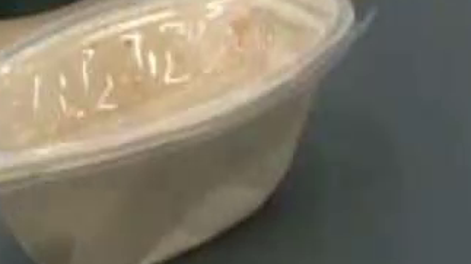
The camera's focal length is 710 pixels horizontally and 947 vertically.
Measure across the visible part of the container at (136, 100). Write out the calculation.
Physical span: about 12.7 cm
Opposite edges: (93, 10), (203, 240)
Apparent span = sqrt((203 - 93)^2 + (240 - 10)^2) = 255 px
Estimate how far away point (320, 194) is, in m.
0.35
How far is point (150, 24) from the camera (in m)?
0.39
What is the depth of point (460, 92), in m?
0.41
